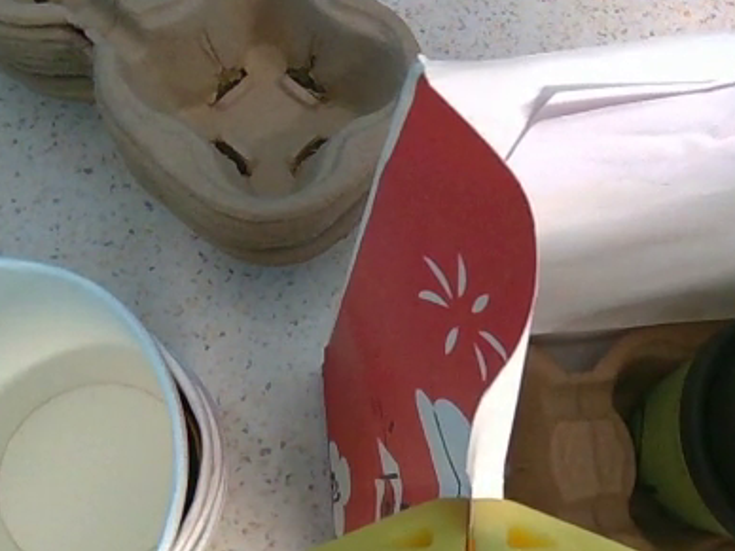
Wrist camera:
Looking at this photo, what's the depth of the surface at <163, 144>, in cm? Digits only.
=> 26.3
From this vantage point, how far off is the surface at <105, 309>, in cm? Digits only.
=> 16.8
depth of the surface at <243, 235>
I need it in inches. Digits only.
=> 10.6
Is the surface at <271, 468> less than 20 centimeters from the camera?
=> no
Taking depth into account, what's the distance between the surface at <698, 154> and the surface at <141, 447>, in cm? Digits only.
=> 20.4
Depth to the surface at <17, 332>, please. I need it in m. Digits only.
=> 0.192
